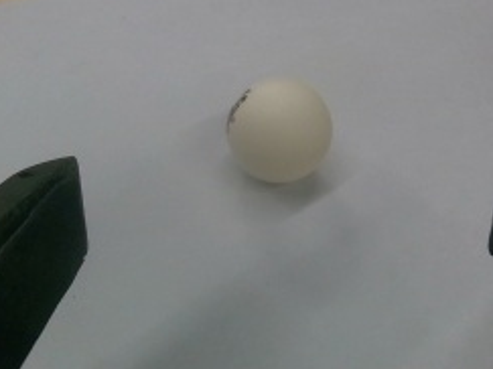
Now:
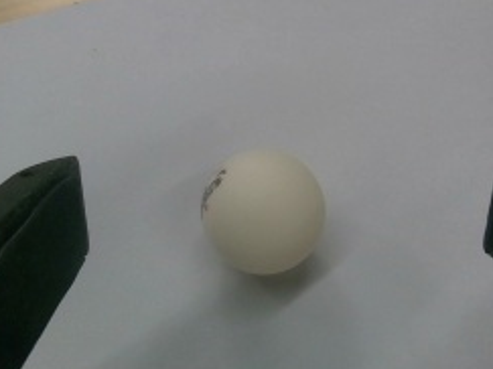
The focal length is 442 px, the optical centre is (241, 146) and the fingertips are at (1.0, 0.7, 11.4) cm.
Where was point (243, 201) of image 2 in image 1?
[267, 114]
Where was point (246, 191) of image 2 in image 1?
[270, 107]
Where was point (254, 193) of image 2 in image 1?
[277, 109]
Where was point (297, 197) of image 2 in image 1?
[311, 117]
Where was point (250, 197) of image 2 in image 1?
[273, 112]
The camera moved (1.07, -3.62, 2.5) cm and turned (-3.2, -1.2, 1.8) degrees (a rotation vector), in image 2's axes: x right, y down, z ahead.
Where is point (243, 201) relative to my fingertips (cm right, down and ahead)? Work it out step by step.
Match in image 1: (267, 114)
Lens distortion: small
With the camera's turn undone = (267, 114) rotated by (3.2, 1.2, -1.8) degrees = (275, 88)
Parallax in y = 88 − 201 = -113 px
Pixels from centre = 88 − 146 = -58 px
Depth = (focal length × move down − pixels from centre × move ahead) ÷ parallax = (442 × (-3.62) − (-58) × 2.5) ÷ (-113) = (-1600.04 − (-145)) ÷ (-113) = -1455.04 ÷ (-113) = 12.9 cm
Right of the camera = (x − centre x) × depth ÷ focal length = (243 − 241) × 12.9 ÷ 442 = 0.1 cm
Down from the camera = (y − centre y) × depth ÷ focal length = (201 − 146) × 12.9 ÷ 442 = 1.6 cm
Offset = (right, down, depth) − fingertips = (0.1, 1.6, 12.9) − (1.0, 0.7, 11.4) = (-0.9, 0.9, 1.5) cm
If I closed now, would that point be between the fingertips? maybe
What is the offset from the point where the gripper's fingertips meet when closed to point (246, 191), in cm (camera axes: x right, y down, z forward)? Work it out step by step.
Match in image 1: (270, 107)
Lens distortion: small
With the camera's turn undone = (270, 107) rotated by (3.2, 1.2, -1.8) degrees = (278, 81)
Parallax in y = 81 − 191 = -110 px
Pixels from centre = 81 − 146 = -65 px
Depth = (focal length × move down − pixels from centre × move ahead) ÷ parallax = (442 × (-3.62) − (-65) × 2.5) ÷ (-110) = (-1600.04 − (-162.5)) ÷ (-110) = -1437.54 ÷ (-110) = 13.1 cm
Right of the camera = (x − centre x) × depth ÷ focal length = (246 − 241) × 13.1 ÷ 442 = 0.1 cm
Down from the camera = (y − centre y) × depth ÷ focal length = (191 − 146) × 13.1 ÷ 442 = 1.3 cm
Offset = (right, down, depth) − fingertips = (0.1, 1.3, 13.1) − (1.0, 0.7, 11.4) = (-0.9, 0.6, 1.7) cm
If I closed now, would that point be between the fingertips? maybe
